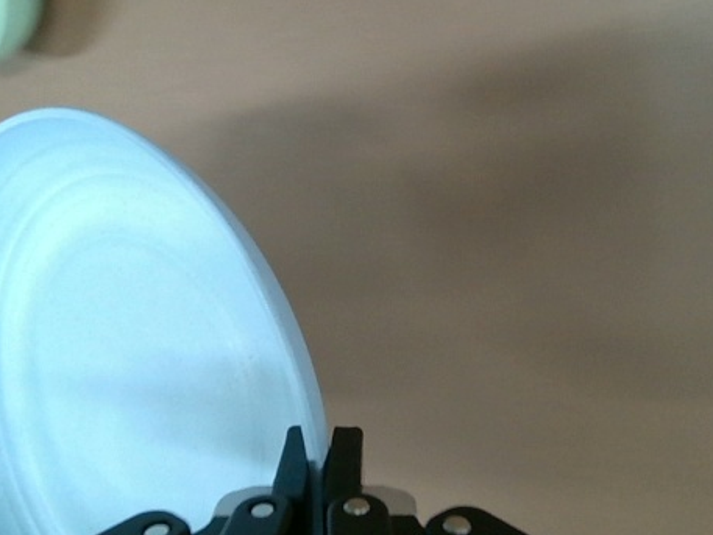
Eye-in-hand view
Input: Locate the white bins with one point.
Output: No white bins visible
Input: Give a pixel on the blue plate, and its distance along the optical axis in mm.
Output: 97,347, 204 millimetres
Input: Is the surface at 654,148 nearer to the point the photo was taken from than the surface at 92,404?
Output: No
